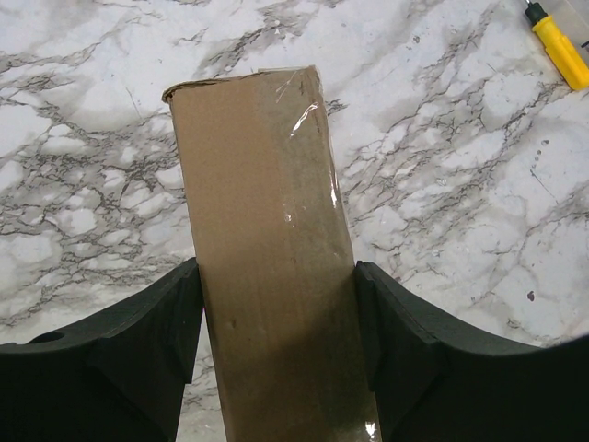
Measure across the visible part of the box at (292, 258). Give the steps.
True size ≈ 5.9 cm
Edges: (201, 276), (351, 248)
Size in the image = sqrt((351 - 201)^2 + (276 - 248)^2) = 153 px
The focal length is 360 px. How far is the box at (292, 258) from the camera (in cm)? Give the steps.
Distance from the camera = focal length * true size / size in the image = 360 * 5.9 / 153 = 13.9 cm
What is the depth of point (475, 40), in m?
0.36
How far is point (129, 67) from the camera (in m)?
0.32
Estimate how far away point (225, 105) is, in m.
0.14
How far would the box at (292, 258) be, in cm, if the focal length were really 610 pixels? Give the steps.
Distance from the camera = focal length * true size / size in the image = 610 * 5.9 / 153 = 23.5 cm
